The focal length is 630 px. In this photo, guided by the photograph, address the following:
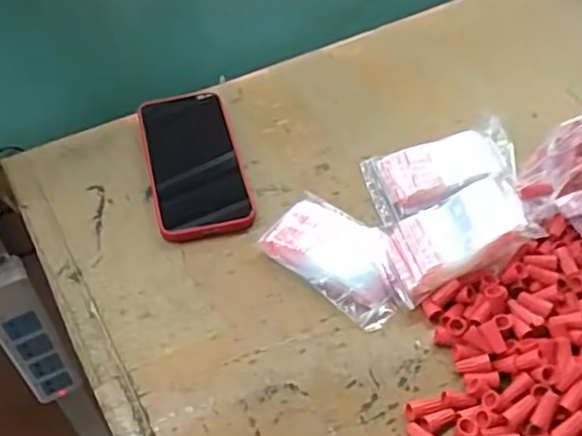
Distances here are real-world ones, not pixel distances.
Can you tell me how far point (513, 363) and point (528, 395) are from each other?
0.024 meters

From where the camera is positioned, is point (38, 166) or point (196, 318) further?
point (38, 166)

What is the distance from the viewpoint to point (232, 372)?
1.409ft

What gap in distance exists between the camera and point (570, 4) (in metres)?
0.701

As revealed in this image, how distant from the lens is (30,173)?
56.9 centimetres

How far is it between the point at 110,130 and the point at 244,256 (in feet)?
0.653

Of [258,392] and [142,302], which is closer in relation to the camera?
[258,392]

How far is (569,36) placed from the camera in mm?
659

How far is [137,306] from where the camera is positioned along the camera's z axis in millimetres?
472

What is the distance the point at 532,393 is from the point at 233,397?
0.192 metres

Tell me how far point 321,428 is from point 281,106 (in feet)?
1.078

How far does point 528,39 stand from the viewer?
2.093 feet

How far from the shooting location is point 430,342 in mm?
448

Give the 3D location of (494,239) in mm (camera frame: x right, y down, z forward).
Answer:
(141, 16, 448)

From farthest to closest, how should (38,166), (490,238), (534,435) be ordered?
(38,166)
(490,238)
(534,435)

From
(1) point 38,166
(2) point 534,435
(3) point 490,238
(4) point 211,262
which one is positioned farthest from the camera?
(1) point 38,166

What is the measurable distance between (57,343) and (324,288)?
0.364 meters

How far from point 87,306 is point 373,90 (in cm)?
33.9

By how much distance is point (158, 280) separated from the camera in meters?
0.487

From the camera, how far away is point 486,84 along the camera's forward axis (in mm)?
600

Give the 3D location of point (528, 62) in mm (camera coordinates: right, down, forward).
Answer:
(220, -143, 616)

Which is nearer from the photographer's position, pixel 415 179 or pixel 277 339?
pixel 277 339

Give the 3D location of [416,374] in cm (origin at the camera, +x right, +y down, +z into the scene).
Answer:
(8.6, 10.8, 43.1)
